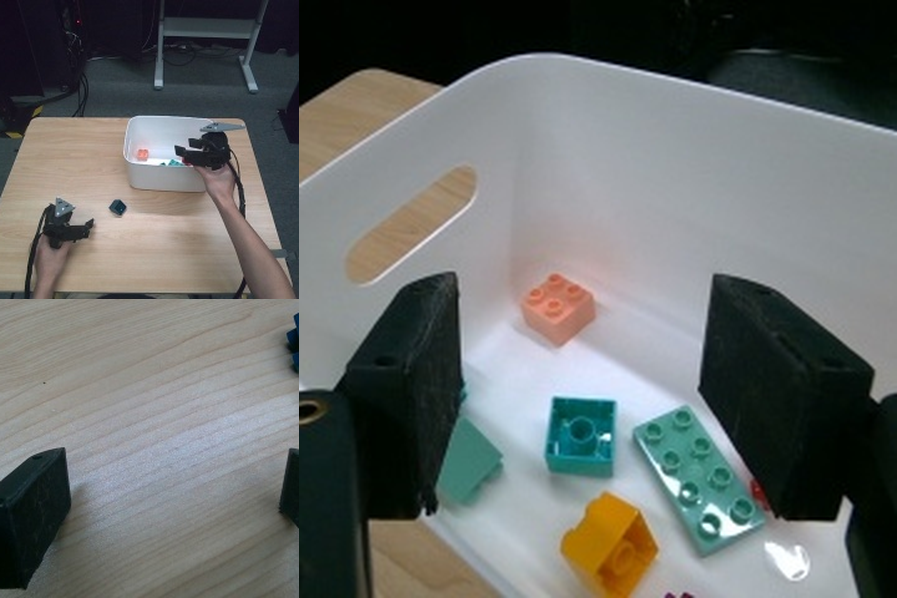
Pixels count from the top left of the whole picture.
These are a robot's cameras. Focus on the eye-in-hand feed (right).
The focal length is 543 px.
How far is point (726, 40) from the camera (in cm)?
162.3
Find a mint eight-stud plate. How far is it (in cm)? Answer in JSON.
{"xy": [696, 479], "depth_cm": 24.7}
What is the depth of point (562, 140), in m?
0.277
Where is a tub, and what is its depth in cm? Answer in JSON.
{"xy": [758, 163], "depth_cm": 21.5}
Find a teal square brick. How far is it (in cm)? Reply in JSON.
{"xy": [581, 437], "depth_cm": 26.5}
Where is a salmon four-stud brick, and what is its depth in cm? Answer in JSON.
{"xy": [559, 305], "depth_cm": 30.6}
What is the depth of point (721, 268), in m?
0.263
